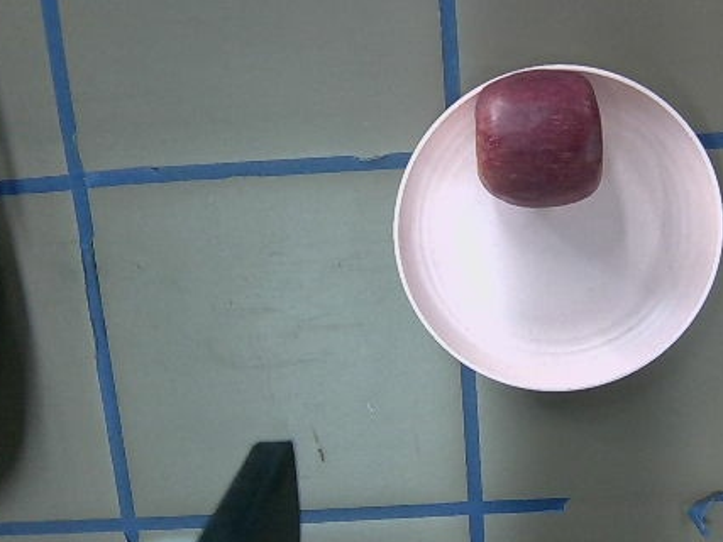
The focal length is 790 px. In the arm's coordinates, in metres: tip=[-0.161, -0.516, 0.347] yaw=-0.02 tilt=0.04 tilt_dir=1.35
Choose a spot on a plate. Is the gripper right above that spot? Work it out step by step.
Plate: pixel (557, 300)
Where the gripper would land: (503, 237)
Offset right in the image ≈ 0.035 m
Offset up in the image ≈ -0.041 m
Image right, in the arm's axes = (cos(yaw), sin(yaw)) = (cos(-0.02), sin(-0.02)) = (1.000, -0.020)
Image up, in the arm's axes = (-sin(yaw), cos(yaw)) = (0.020, 1.000)
Move = offset right × image right + offset up × image up = 0.035 × (1.000, -0.020) + (-0.041) × (0.020, 1.000) = (0.034, -0.042) m
Goal = tip + move = (-0.161, -0.516) + (0.034, -0.042) = (-0.127, -0.558) m
Length of the move = √(0.034² + (-0.042)²) = 0.054 m
Lined up (within 0.02 m)? 0.054 ≥ 0.02, so no
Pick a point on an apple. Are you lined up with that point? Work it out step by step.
Apple: pixel (535, 117)
Where the gripper would land: (503, 237)
Offset right in the image ≈ 0.017 m
Offset up in the image ≈ 0.071 m
Image right, in the arm's axes = (cos(yaw), sin(yaw)) = (cos(-0.02), sin(-0.02)) = (1.000, -0.020)
Image up, in the arm's axes = (-sin(yaw), cos(yaw)) = (0.020, 1.000)
Move = offset right × image right + offset up × image up = 0.017 × (1.000, -0.020) + 0.071 × (0.020, 1.000) = (0.018, 0.071) m
Goal = tip + move = (-0.161, -0.516) + (0.018, 0.071) = (-0.143, -0.445) m
Length of the move = √(0.018² + 0.071²) = 0.073 m
Lined up (within 0.02 m)? 0.073 ≥ 0.02, so no
